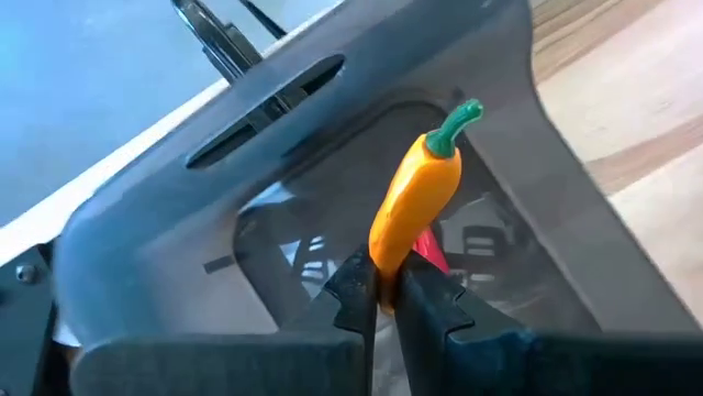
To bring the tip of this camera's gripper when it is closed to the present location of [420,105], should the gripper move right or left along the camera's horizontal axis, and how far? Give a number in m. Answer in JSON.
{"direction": "right", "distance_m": 0.020}

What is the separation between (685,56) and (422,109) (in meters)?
0.114

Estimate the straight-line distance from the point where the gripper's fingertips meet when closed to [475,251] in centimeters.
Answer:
6.6

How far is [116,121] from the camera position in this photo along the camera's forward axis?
0.182m

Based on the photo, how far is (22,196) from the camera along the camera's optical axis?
0.613 ft

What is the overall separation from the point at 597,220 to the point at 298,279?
0.137 meters

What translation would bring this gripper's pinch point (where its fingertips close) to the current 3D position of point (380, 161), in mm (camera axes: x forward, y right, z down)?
(53, 2, -37)

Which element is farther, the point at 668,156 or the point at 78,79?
the point at 78,79

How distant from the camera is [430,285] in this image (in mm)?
77

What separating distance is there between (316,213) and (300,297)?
0.131 ft

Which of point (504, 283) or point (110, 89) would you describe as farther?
point (110, 89)

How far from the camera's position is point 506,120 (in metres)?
0.159

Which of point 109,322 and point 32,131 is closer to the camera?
point 109,322

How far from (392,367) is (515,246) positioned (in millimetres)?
78

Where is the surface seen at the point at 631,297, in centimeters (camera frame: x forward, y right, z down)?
(15.4, 12.1, 4.2)

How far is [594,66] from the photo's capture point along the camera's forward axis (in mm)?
155

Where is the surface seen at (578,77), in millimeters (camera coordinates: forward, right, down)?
(156, 99, -55)

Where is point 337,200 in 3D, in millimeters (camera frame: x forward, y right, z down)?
(165, -7, 0)

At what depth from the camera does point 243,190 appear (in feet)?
0.541

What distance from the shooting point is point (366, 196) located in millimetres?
164

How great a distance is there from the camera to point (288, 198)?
0.548ft

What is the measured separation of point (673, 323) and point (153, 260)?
237mm

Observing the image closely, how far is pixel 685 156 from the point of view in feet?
0.497

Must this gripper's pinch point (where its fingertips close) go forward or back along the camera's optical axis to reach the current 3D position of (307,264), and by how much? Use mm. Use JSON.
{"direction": "forward", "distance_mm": 57}

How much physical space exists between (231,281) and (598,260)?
0.547 feet
